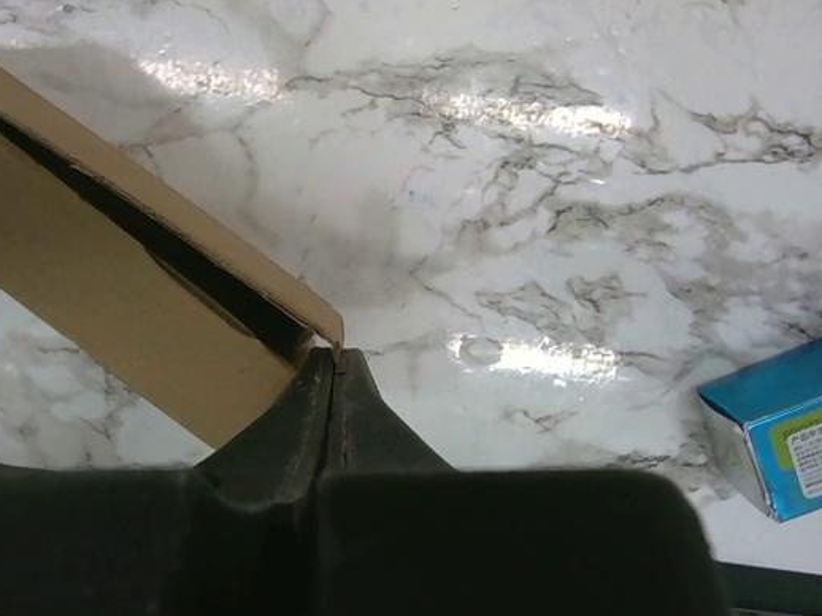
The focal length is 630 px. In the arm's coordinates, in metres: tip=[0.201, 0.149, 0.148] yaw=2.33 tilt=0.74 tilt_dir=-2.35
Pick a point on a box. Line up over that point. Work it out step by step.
Box: pixel (787, 419)
Spot straight below the gripper: (359, 286)
Error right in the image ≈ 0.174 m
Error up in the image ≈ -0.052 m
Image right, in the arm's axes = (cos(yaw), sin(yaw)) = (cos(2.33), sin(2.33)) = (-0.688, 0.725)
Image up, in the arm's axes = (-sin(yaw), cos(yaw)) = (-0.725, -0.688)
Move = error right × image right + error up × image up = 0.174 × (-0.688, 0.725) + (-0.052) × (-0.725, -0.688) = (-0.082, 0.162) m
Target = tip + move = (0.201, 0.149) + (-0.082, 0.162) = (0.119, 0.311) m
Distance to move = √((-0.082)² + 0.162²) = 0.182 m
Lined up before the move (within 0.02 m)? 0.182 ≥ 0.02, so no
